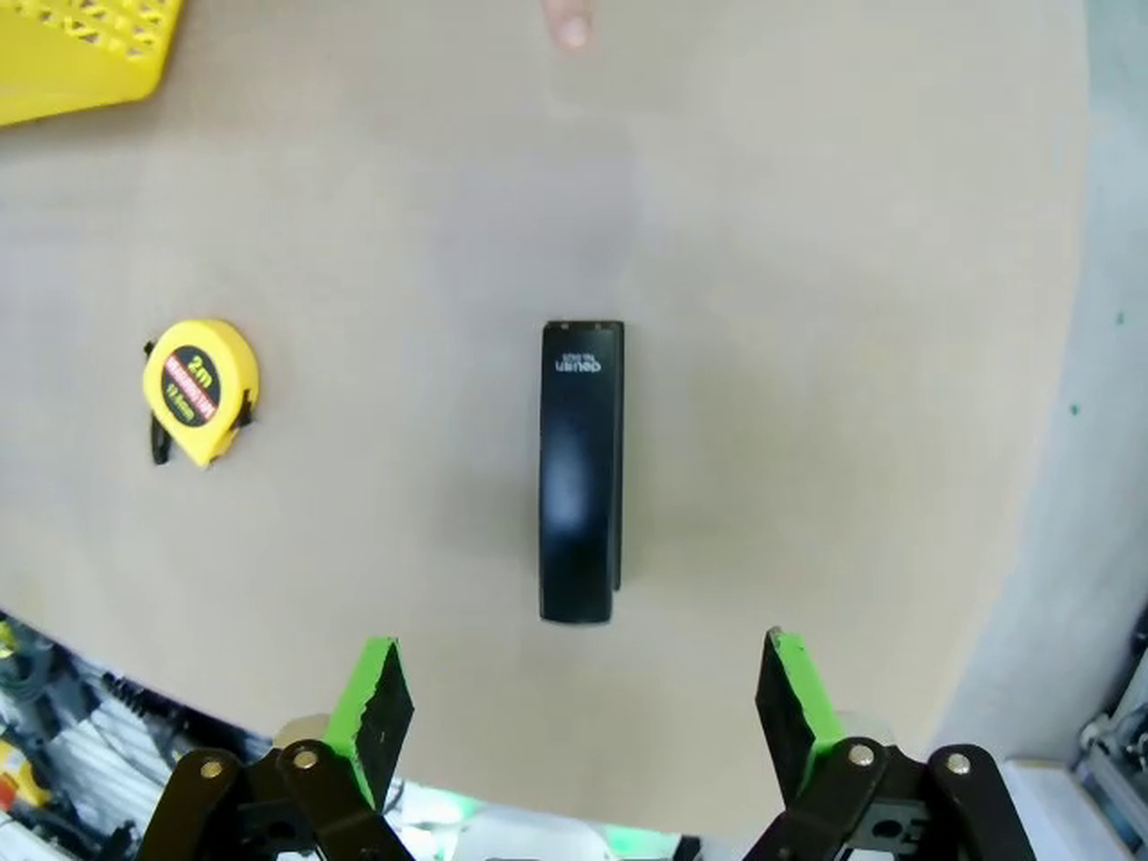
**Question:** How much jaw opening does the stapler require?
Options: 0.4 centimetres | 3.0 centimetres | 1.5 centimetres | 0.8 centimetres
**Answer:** 3.0 centimetres

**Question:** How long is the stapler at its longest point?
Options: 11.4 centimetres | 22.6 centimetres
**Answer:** 11.4 centimetres

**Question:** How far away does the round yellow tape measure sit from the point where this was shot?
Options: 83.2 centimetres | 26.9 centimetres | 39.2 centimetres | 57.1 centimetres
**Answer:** 26.9 centimetres

